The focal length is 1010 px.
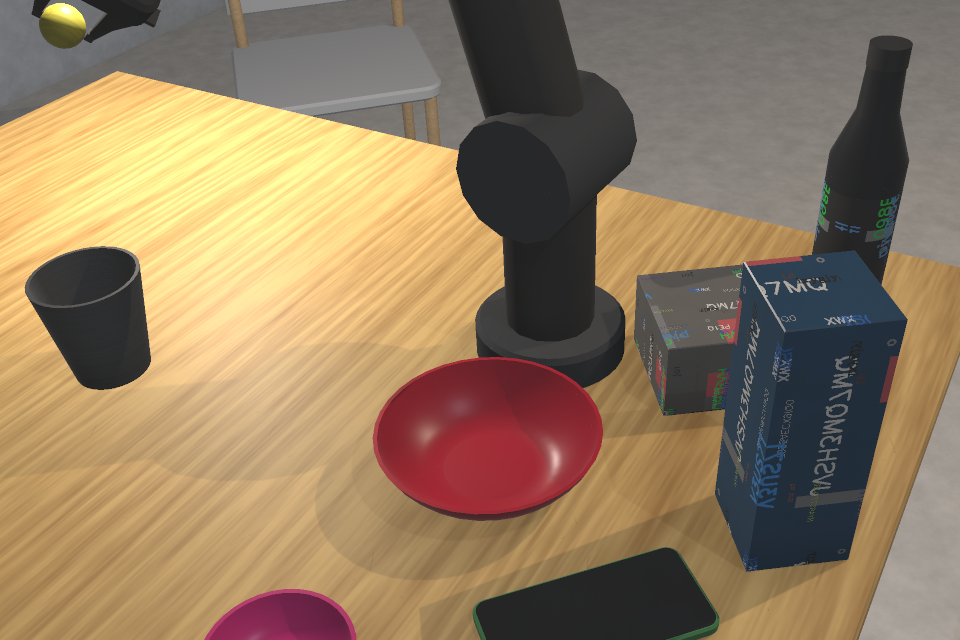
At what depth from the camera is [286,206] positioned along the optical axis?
3.485 ft

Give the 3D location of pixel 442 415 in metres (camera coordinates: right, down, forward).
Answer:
(-0.028, 0.072, 0.762)

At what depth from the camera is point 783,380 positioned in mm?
551

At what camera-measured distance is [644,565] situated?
0.644 metres

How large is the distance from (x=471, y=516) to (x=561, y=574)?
0.070 meters

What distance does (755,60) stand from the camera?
334.0cm

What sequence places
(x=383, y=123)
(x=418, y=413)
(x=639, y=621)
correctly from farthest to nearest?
(x=383, y=123) > (x=418, y=413) > (x=639, y=621)

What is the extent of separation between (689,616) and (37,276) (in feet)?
1.850

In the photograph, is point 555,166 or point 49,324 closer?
point 555,166

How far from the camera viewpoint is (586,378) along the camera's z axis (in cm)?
79.0

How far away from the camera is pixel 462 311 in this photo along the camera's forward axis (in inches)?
35.14

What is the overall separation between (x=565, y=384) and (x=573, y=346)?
0.049 m

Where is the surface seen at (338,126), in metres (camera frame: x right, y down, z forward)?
(-0.171, -0.234, 1.214)

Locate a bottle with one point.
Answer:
(868, 163)

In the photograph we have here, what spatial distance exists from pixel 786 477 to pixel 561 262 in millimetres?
238

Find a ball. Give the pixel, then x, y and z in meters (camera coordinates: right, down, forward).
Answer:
(62, 26), at (-0.402, -0.282, 0.968)

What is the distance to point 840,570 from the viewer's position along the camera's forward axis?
64.3cm

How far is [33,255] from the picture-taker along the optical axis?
3.306 feet
